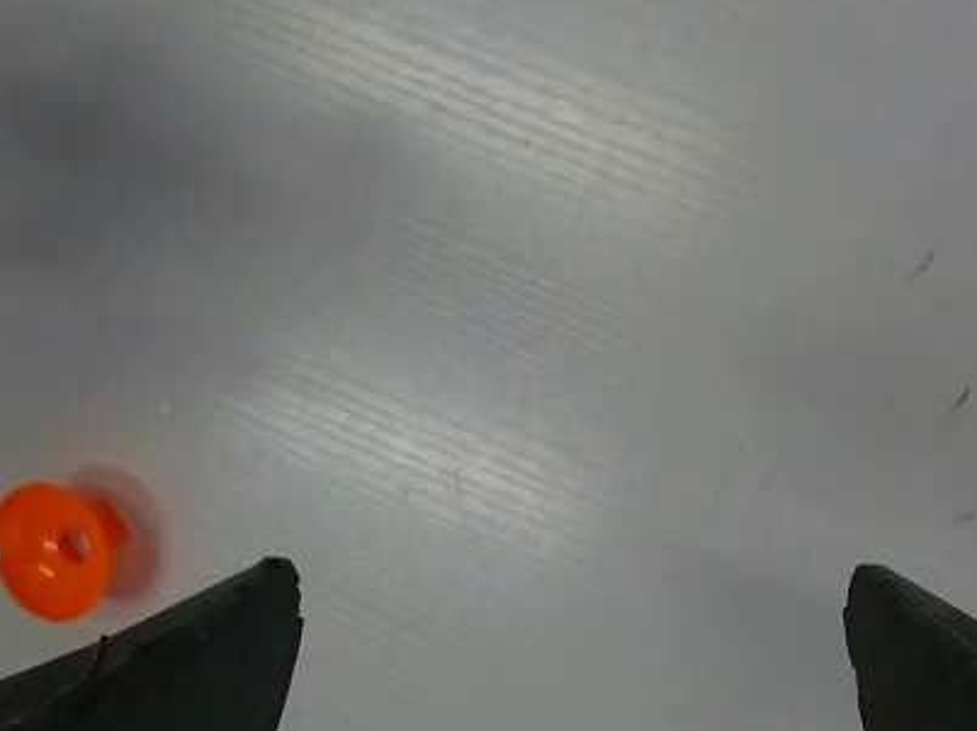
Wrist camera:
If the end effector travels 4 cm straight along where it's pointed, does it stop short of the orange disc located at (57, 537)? Yes.
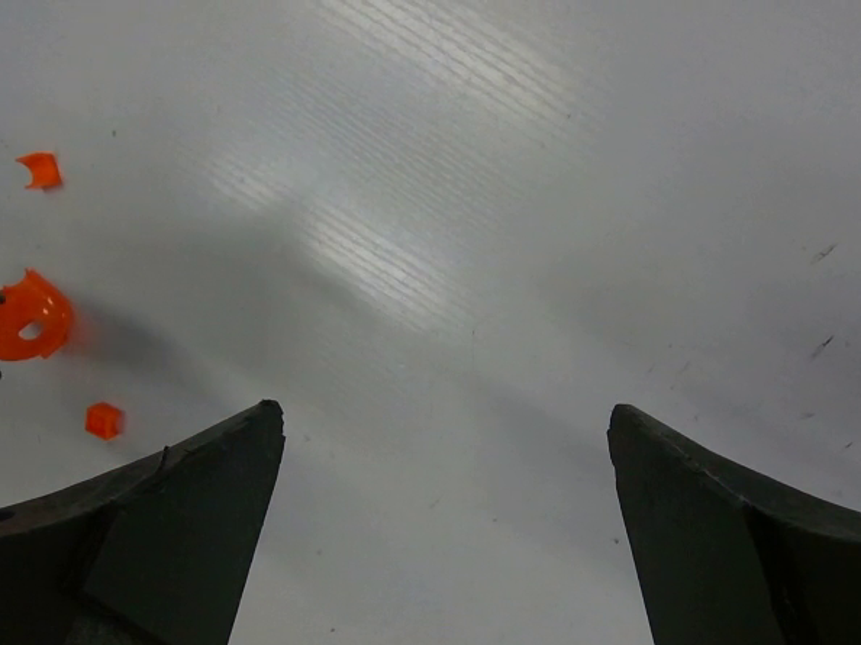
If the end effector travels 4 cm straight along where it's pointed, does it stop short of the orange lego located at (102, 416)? Yes.
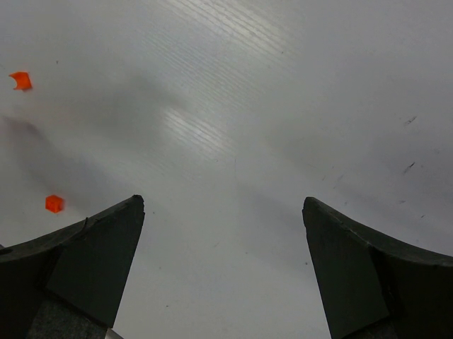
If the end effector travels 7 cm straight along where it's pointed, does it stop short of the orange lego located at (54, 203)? Yes.
